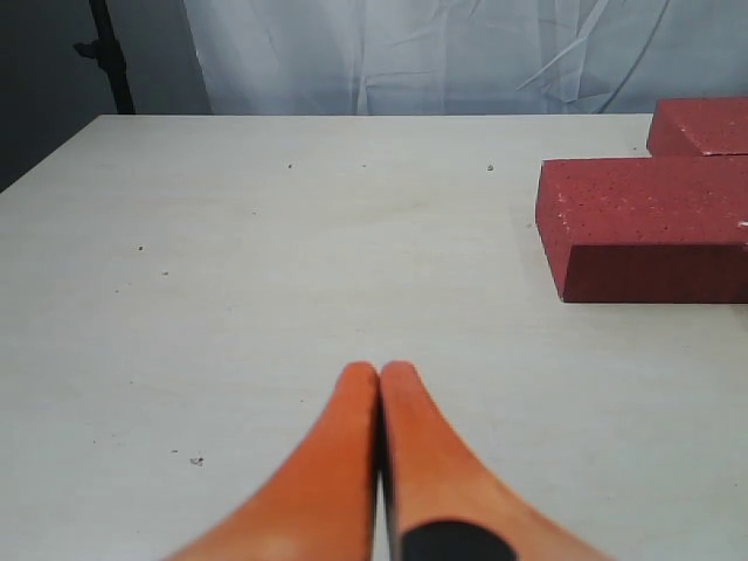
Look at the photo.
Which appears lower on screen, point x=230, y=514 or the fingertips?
point x=230, y=514
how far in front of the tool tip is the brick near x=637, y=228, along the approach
25.7 centimetres
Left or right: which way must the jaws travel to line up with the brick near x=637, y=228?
right
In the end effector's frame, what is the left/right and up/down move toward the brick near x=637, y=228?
17.0 centimetres to the right, then 4.4 centimetres down
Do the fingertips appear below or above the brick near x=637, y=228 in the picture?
below
